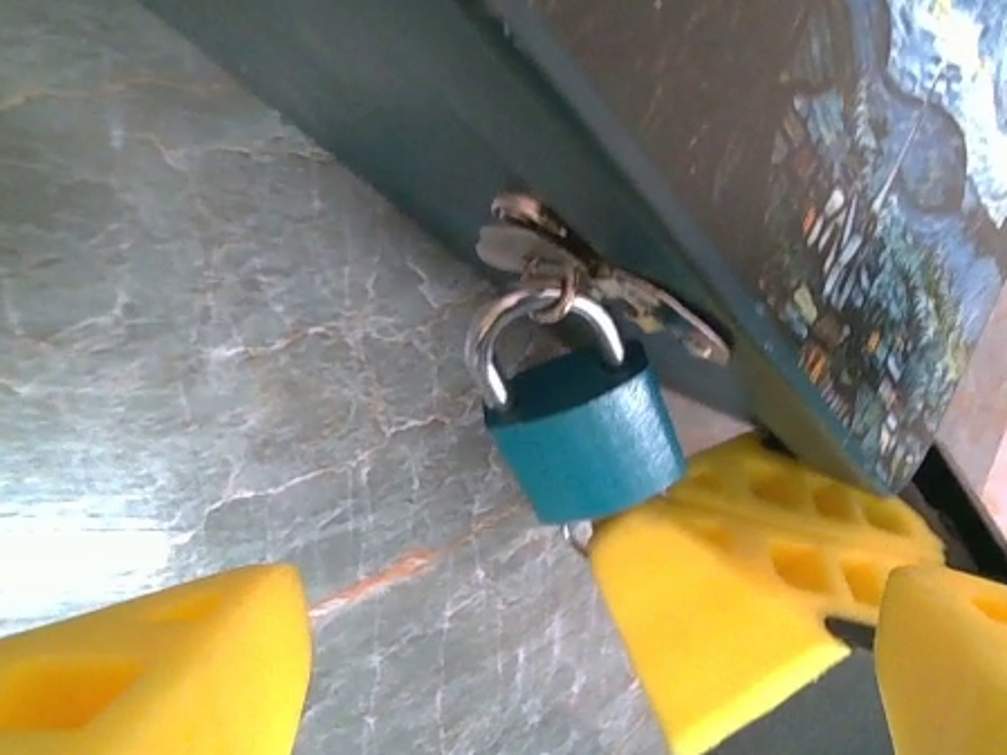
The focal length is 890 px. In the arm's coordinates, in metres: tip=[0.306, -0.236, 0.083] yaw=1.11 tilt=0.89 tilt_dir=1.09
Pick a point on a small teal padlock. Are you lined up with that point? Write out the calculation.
Small teal padlock: pixel (581, 433)
Where the gripper would land if it went straight down: (234, 383)
Gap right in the picture ~ 0.022 m
Gap up in the picture ~ 0.000 m
Picture right, in the arm's axes = (cos(yaw), sin(yaw)) = (cos(1.11), sin(1.11)) = (0.445, 0.896)
Picture up, in the arm's axes = (-sin(yaw), cos(yaw)) = (-0.896, 0.445)
Move = gap right * picture right + gap up * picture up = 0.022 * (0.445, 0.896) + 0.000 * (-0.896, 0.445) = (0.010, 0.020) m
Target = tip + move = (0.306, -0.236) + (0.010, 0.020) = (0.316, -0.216) m
Length of the move = sqrt(0.010**2 + 0.020**2) = 0.022 m
Lined up (within 0.02 m)? 0.022 >= 0.02, so no
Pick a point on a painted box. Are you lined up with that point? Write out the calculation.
Painted box: pixel (929, 34)
Where the gripper would land if it went straight down: (234, 383)
Gap right in the picture ~ 0.061 m
Gap up in the picture ~ 0.049 m
Picture right, in the arm's axes = (cos(yaw), sin(yaw)) = (cos(1.11), sin(1.11)) = (0.445, 0.896)
Picture up, in the arm's axes = (-sin(yaw), cos(yaw)) = (-0.896, 0.445)
Move = gap right * picture right + gap up * picture up = 0.061 * (0.445, 0.896) + 0.049 * (-0.896, 0.445) = (-0.017, 0.076) m
Target = tip + move = (0.306, -0.236) + (-0.017, 0.076) = (0.289, -0.160) m
Length of the move = sqrt((-0.017)**2 + 0.076**2) = 0.078 m
Lined up (within 0.02 m)? 0.078 >= 0.02, so no
